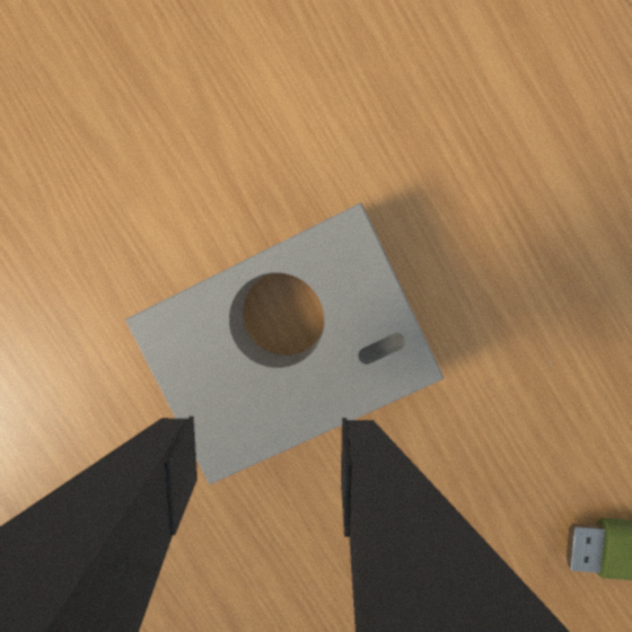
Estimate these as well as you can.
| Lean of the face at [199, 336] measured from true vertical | 90° |
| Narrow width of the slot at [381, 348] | 0.005 m |
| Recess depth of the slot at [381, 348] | 0.007 m |
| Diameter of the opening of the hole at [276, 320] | 0.027 m |
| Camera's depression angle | 83° |
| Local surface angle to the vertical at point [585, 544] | 90° |
